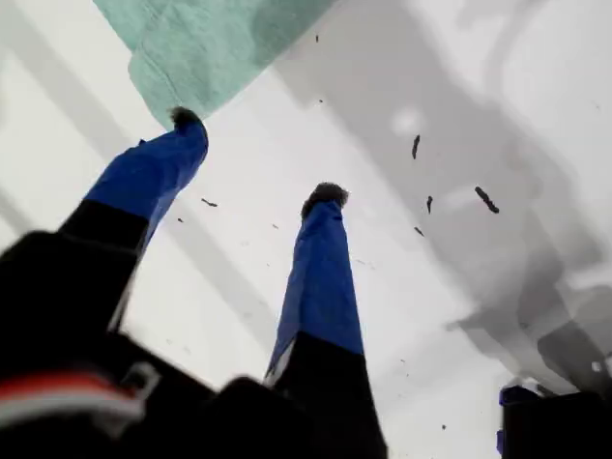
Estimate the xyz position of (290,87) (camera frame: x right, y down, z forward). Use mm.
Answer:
(-7, -62, 207)

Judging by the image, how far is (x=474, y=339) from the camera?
0.245m

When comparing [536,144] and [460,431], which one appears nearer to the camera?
[536,144]

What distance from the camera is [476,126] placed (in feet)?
0.609

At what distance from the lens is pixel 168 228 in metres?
0.280

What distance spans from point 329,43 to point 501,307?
14.5 centimetres

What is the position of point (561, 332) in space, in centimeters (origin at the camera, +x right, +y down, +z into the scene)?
(11.9, 4.8, 22.4)

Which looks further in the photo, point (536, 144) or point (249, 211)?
point (249, 211)

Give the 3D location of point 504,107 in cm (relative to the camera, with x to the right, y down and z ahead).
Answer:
(7.4, -4.5, 17.9)

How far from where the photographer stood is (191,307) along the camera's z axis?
0.315m

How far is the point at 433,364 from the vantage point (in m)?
0.264

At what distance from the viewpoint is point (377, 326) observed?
0.264 m

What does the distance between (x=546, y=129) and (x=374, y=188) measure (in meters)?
0.072

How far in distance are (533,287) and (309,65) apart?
140mm

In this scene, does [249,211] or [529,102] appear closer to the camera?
[529,102]

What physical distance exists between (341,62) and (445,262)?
0.103 meters

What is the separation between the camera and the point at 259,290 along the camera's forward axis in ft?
0.927

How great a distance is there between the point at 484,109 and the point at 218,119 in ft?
0.394

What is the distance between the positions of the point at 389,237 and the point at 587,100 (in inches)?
3.83

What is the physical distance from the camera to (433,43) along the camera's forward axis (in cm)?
17.5

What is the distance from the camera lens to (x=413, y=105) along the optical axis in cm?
19.0
